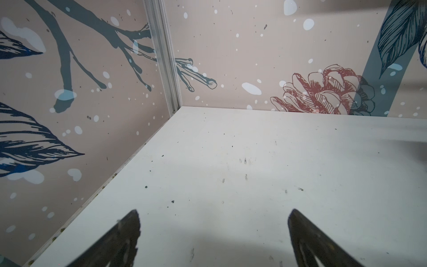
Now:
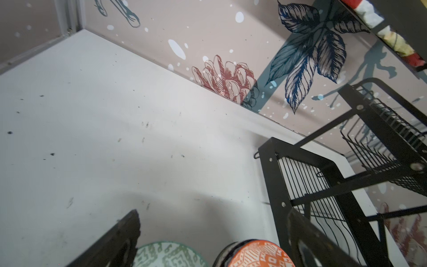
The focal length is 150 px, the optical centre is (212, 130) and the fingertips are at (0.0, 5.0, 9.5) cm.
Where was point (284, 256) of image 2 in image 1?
out of view
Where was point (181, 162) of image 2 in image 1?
[301, 197]
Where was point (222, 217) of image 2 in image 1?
out of view
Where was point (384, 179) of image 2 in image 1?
out of view
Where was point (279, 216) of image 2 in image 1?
out of view
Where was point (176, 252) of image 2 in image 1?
out of view
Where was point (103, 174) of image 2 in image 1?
[216, 219]
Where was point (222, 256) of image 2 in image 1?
out of view
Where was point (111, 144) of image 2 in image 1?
[216, 186]
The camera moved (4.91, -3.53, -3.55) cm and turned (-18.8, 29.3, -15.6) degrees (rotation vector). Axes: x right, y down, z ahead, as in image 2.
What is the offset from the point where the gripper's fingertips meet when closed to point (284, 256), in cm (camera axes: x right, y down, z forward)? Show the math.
Match in image 1: out of view, so can't triangulate
Depth by eye ≈ 17.7 cm
Right of the camera ≈ 8.6 cm
Down from the camera ≈ 14.0 cm
From the fingertips = (right, down, depth) - fingertips = (8.6, 14.0, 17.7) - (0.0, 5.0, 9.5) = (8.6, 9.0, 8.2) cm
Between the fingers? no
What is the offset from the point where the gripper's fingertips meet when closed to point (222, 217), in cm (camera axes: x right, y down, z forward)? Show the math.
Match in image 1: out of view, so can't triangulate
Depth by eye ≈ 28.5 cm
Right of the camera ≈ 1.9 cm
Down from the camera ≈ 15.4 cm
From the fingertips = (right, down, depth) - fingertips = (1.9, 15.4, 28.5) - (0.0, 5.0, 9.5) = (1.9, 10.4, 19.0) cm
Between the fingers? no
